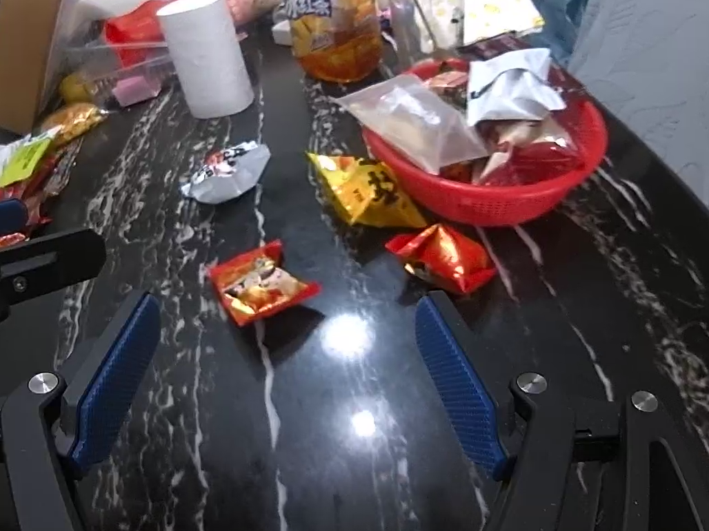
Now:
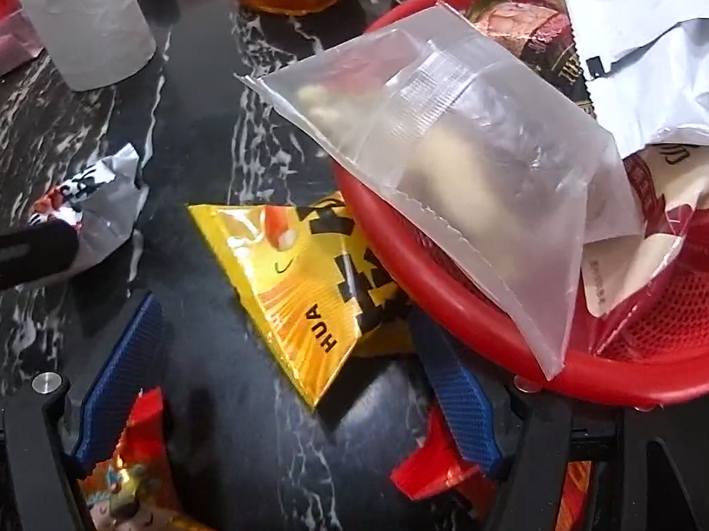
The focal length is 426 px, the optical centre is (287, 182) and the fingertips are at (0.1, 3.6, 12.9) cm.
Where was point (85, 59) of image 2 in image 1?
[213, 96]
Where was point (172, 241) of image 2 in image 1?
[277, 187]
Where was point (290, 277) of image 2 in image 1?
[349, 181]
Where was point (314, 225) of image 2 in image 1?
[361, 163]
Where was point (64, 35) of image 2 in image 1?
[201, 79]
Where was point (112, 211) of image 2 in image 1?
[251, 166]
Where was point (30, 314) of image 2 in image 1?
[189, 223]
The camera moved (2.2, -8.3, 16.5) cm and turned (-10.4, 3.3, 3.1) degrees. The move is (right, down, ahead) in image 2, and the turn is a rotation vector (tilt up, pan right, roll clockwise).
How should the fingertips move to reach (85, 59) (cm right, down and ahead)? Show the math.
Same point in image 1: (213, 96)
Lens distortion: too large to triangulate
Depth ≈ 25.4 cm
Right of the camera ≈ -13.5 cm
Down from the camera ≈ -8.3 cm
From the fingertips = (right, down, depth) − fingertips = (-13.5, -8.3, 25.4) − (0.1, 3.6, 12.9) = (-13.6, -11.9, 12.5) cm
Between the fingers? no
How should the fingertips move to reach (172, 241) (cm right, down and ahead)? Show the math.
Same point in image 1: (277, 187)
Lens distortion: small
With the camera's turn undone = (277, 187) rotated by (10.4, -3.3, -3.1) degrees = (250, 110)
Disparity in y = 110 − 241 = -131 px
Pixels from centre = 110 − 182 = -72 px
Depth = (focal length × move down − pixels from centre × move ahead) / disparity = (426 × (-8.3) − (-72) × 16.5) / (-131) = (-3535.8 − (-1188)) / (-131) = -2347.8 / (-131) = 17.9 cm
Right of the camera ≈ -5.0 cm
Down from the camera ≈ 2.6 cm
From the fingertips = (right, down, depth) − fingertips = (-5.0, 2.6, 17.9) − (0.1, 3.6, 12.9) = (-5.1, -1.0, 5.0) cm
Between the fingers? no
